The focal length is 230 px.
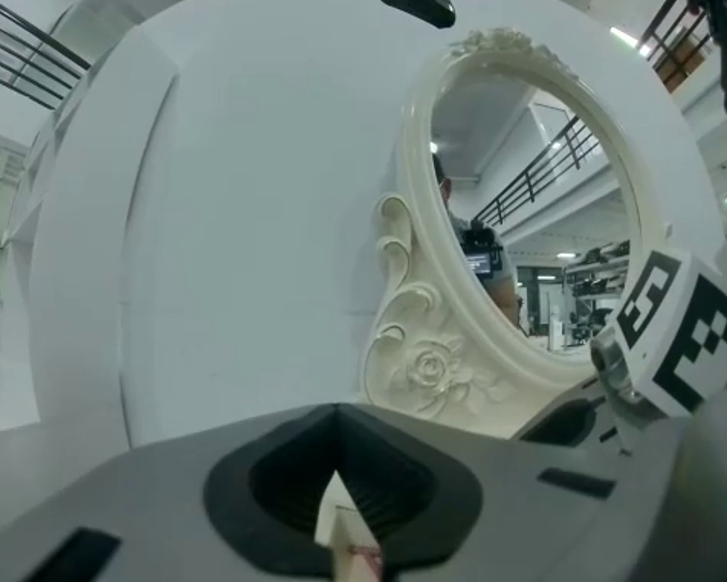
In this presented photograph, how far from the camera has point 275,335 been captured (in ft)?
1.192

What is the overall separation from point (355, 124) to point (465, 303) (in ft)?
1.190

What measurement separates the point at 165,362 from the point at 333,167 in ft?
1.767

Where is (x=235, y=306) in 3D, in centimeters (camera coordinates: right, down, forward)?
(-22.9, 2.8, 37.6)

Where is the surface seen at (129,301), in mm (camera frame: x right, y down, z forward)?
(-594, 26, 414)

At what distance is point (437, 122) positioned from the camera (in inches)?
12.63

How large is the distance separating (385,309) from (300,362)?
0.172 meters

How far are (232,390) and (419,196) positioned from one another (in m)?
0.445

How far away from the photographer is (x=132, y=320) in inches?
16.08

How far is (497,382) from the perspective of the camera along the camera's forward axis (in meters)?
0.275

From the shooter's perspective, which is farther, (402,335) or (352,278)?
(352,278)

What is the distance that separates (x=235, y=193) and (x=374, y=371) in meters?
0.417

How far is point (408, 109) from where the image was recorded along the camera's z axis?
1.013 ft

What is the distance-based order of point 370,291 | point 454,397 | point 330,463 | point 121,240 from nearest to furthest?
point 330,463 < point 454,397 < point 370,291 < point 121,240

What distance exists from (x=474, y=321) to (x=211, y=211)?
1.663ft

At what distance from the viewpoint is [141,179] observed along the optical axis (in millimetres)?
449

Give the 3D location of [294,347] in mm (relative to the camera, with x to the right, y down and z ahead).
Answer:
(-112, 93, 358)

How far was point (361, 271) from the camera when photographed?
357 millimetres

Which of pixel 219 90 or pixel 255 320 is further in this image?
pixel 219 90

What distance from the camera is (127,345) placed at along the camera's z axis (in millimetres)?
405

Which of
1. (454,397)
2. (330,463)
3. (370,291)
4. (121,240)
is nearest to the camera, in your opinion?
(330,463)

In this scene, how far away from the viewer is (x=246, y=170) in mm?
397

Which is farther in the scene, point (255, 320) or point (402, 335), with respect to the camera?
point (255, 320)
